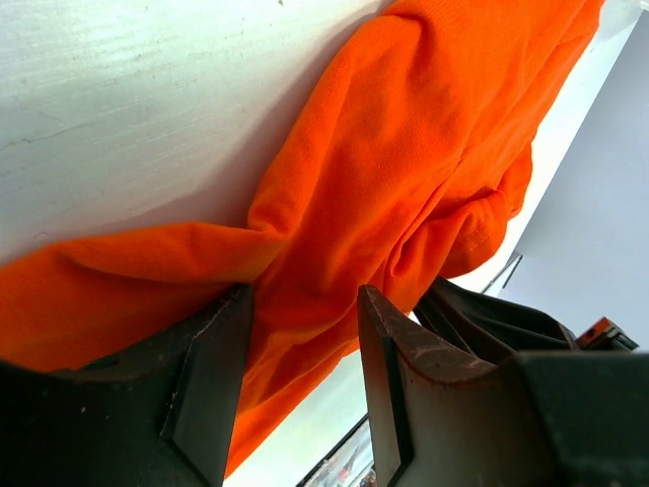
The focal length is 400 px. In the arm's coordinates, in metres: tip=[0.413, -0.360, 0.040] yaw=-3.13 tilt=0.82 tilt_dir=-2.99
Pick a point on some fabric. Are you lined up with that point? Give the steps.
Fabric: pixel (392, 187)
Where the gripper would land if it went straight down: (302, 291)
Offset right in the picture ≈ 0.040 m
Offset up in the picture ≈ 0.030 m
Picture right, in the arm's axes = (cos(yaw), sin(yaw)) = (cos(-3.13), sin(-3.13)) = (-1.000, -0.012)
Picture up, in the arm's axes = (-sin(yaw), cos(yaw)) = (0.012, -1.000)
Move = offset right × picture right + offset up × picture up = 0.040 × (-1.000, -0.012) + 0.030 × (0.012, -1.000) = (-0.040, -0.030) m
Goal = tip + move = (0.413, -0.360) + (-0.040, -0.030) = (0.373, -0.390) m
Length of the move = √((-0.040)² + (-0.030)²) = 0.050 m
Lined up (within 0.02 m)? 0.050 ≥ 0.02, so no
